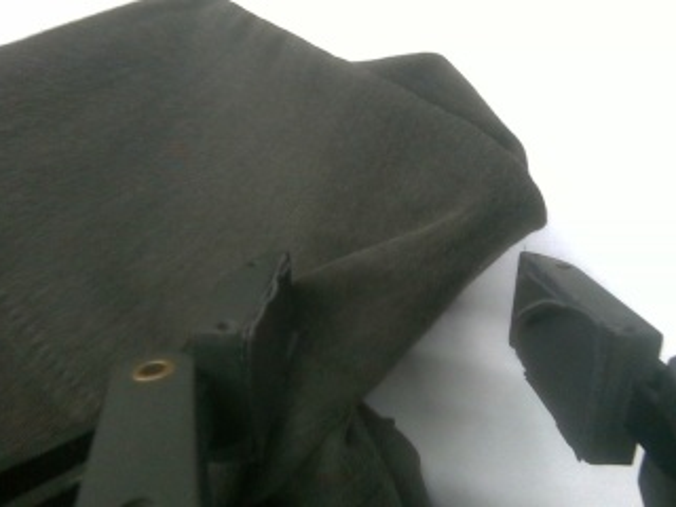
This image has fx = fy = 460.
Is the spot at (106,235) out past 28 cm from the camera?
nope
